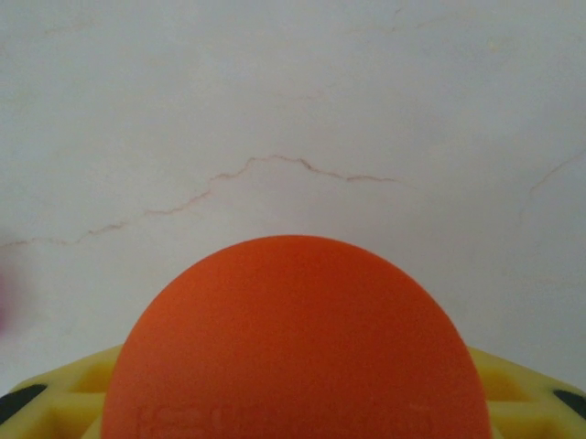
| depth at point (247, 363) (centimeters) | 5 |
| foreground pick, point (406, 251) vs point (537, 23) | point (406, 251) |
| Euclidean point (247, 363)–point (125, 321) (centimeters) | 13 |
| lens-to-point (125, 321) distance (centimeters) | 16 |
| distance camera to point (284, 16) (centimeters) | 20 |
